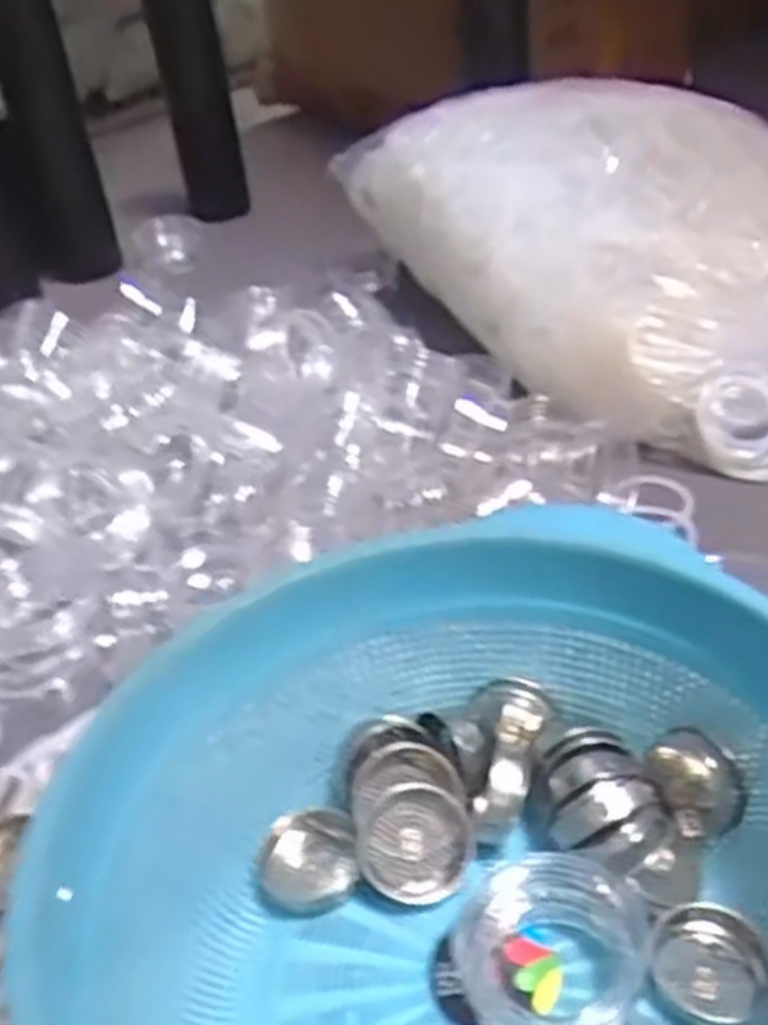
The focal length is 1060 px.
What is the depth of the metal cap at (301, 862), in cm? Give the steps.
Opposite edges: (308, 810), (308, 915)
Physical size: about 4.4 cm
Size in pixels = 915 - 810 = 105 px
Distance from the camera = focal length * physical size / size in pixels = 1060 * 4.4 / 105 = 44.4 cm
